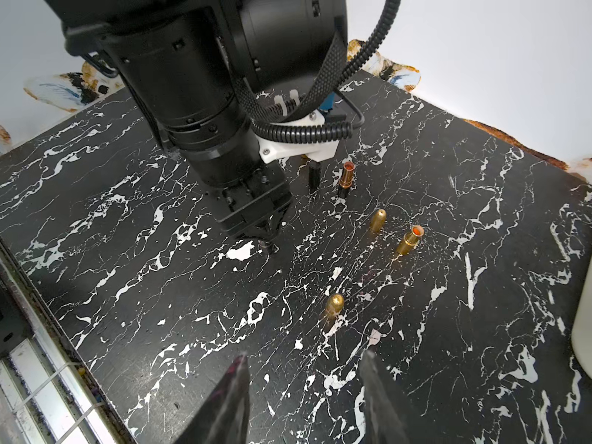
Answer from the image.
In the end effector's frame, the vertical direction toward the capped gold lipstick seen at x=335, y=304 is down.
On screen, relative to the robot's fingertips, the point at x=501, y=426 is lower.
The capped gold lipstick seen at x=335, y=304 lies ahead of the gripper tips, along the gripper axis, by 148 mm.
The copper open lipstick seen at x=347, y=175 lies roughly 309 mm from the fingertips.
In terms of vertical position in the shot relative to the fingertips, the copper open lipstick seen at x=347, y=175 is further up.
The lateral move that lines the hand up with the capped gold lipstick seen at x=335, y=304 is 28 mm right.
